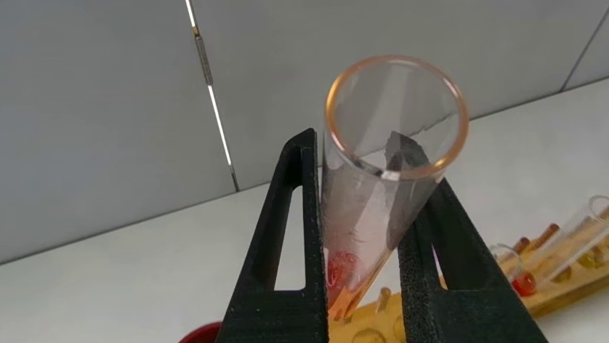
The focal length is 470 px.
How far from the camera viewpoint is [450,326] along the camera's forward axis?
7.5 cm

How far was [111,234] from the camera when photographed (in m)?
0.47

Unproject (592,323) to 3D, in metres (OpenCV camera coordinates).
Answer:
(0.251, 0.133, 0.403)

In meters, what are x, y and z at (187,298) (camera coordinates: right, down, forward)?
(-0.104, 0.113, 0.424)

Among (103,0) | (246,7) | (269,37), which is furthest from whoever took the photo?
(269,37)

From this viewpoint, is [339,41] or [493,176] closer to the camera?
[339,41]

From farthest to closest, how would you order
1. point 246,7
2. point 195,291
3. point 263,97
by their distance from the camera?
point 195,291 > point 263,97 > point 246,7

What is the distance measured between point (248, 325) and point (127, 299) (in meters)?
0.39

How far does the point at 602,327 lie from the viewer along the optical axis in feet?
1.31

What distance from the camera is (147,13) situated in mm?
300

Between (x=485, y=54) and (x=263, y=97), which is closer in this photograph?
(x=263, y=97)

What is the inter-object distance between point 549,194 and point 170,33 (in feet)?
1.29

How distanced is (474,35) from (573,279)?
223 millimetres

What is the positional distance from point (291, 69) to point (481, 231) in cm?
24.0

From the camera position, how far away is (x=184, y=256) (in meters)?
0.45

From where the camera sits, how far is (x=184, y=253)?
450mm

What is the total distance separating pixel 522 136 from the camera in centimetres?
51.5

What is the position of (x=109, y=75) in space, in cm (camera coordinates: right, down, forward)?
(-13.6, -6.7, 32.8)

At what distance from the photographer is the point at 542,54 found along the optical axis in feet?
1.58

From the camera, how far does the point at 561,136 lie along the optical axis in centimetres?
51.4

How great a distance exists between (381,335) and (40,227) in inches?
12.67

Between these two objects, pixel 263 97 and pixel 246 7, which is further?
pixel 263 97

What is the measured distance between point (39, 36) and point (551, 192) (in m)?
0.47
